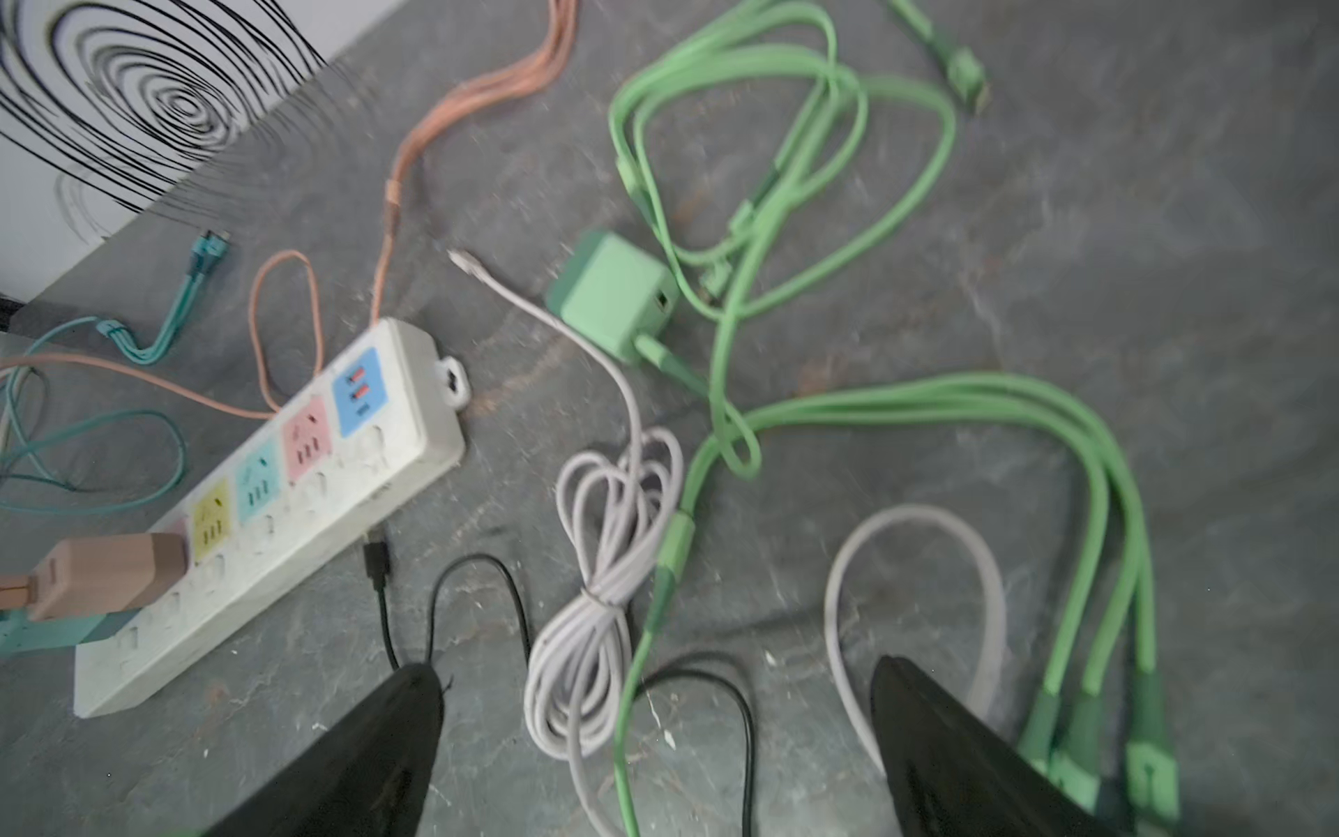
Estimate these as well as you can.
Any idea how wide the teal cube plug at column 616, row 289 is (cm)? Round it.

Around 5 cm, I'd say.

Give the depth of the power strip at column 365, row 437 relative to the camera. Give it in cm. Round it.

I'd say 23 cm.

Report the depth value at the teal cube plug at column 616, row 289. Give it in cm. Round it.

Depth: 19 cm.

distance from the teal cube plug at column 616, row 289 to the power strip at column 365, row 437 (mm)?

Best guess: 144 mm.

